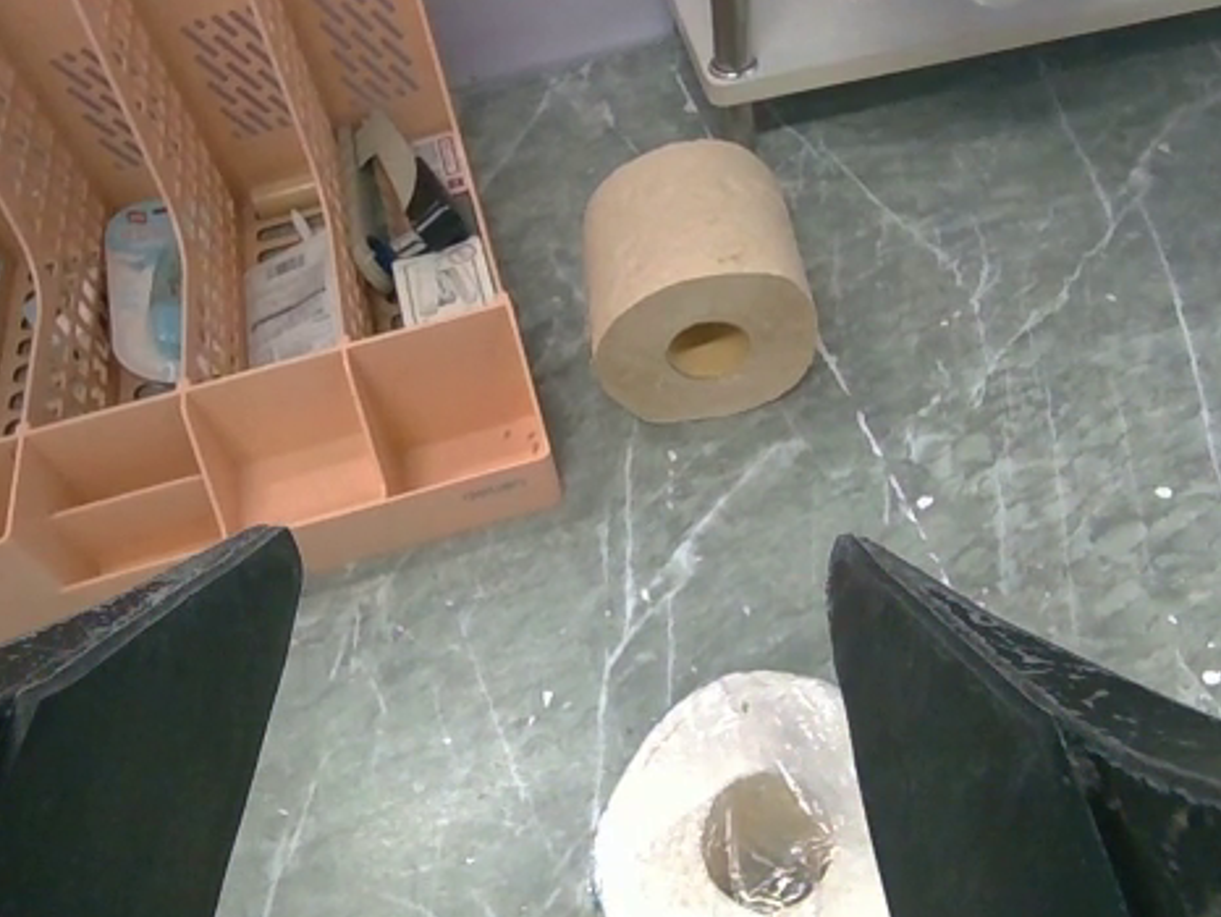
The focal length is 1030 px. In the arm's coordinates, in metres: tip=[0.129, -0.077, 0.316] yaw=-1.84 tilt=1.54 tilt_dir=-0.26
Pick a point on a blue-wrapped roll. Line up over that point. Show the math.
Blue-wrapped roll: pixel (755, 886)
Where the gripper would land: (690, 909)
Offset right in the image ≈ 0.019 m
Offset up in the image ≈ 0.006 m
Image right, in the arm's axes = (cos(yaw), sin(yaw)) = (cos(-1.84), sin(-1.84)) = (-0.266, -0.964)
Image up, in the arm's axes = (-sin(yaw), cos(yaw)) = (0.964, -0.266)
Move = offset right × image right + offset up × image up = 0.019 × (-0.266, -0.964) + 0.006 × (0.964, -0.266) = (0.001, -0.020) m
Target = tip + move = (0.129, -0.077) + (0.001, -0.020) = (0.130, -0.097) m
Length of the move = √(0.001² + (-0.020)²) = 0.02002 m
Lined up to begin with (within 0.02 m)? 0.02002 ≥ 0.02, so no
